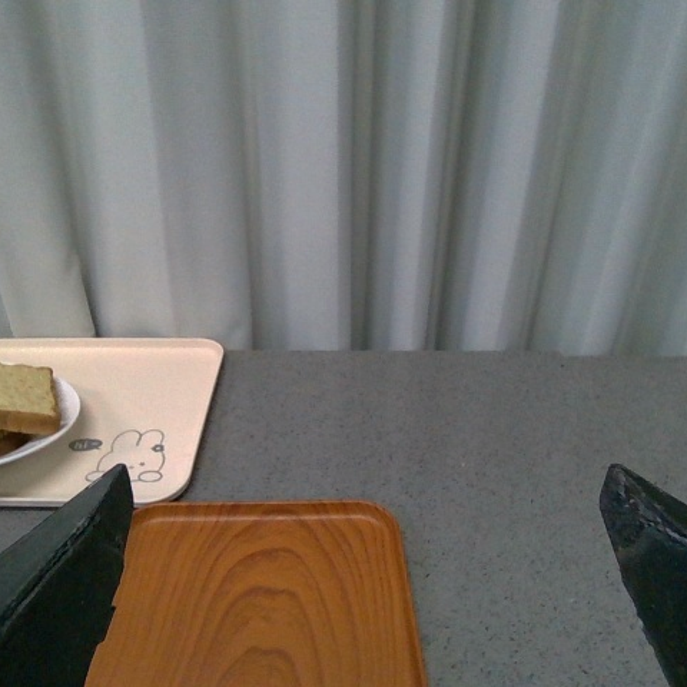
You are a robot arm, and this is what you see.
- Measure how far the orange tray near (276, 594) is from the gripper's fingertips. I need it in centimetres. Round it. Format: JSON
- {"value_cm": 34}
